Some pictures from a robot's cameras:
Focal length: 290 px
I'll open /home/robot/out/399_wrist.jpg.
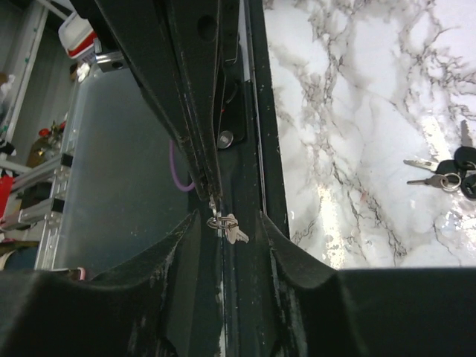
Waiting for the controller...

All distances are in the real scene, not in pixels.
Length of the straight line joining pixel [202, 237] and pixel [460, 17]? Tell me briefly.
Roughly 409 millimeters.
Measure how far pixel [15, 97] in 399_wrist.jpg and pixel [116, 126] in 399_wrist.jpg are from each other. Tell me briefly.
1619 millimeters
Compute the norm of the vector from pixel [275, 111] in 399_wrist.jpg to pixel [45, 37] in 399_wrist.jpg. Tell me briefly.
Looks like 2652 millimeters.
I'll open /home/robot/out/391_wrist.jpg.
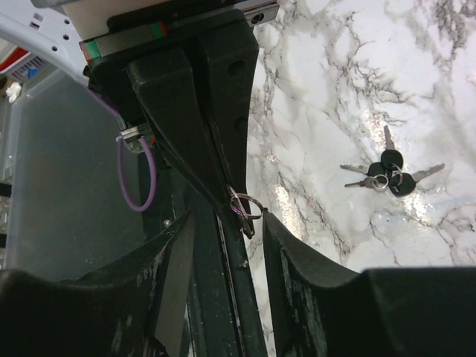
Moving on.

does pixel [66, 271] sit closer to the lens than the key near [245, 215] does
no
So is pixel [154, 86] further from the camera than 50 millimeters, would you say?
yes
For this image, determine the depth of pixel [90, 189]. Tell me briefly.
529 millimeters from the camera.
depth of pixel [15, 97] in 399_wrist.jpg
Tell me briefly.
It's 1771 millimeters away.
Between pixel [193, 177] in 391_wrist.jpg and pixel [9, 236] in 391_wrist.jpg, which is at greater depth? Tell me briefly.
Looks like pixel [9, 236] in 391_wrist.jpg.
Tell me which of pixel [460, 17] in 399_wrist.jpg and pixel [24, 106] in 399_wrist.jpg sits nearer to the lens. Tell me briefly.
Going with pixel [460, 17] in 399_wrist.jpg.
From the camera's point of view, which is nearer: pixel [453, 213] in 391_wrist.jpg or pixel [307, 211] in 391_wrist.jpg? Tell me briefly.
Pixel [453, 213] in 391_wrist.jpg is the nearer one.
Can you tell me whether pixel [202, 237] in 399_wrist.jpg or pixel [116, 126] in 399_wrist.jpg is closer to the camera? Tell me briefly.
Pixel [202, 237] in 399_wrist.jpg is nearer.
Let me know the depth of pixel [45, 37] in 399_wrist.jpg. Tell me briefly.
Somewhere near 2278 millimeters.
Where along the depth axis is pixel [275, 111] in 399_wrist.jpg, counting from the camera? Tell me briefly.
The camera is 420 millimeters from pixel [275, 111] in 399_wrist.jpg.
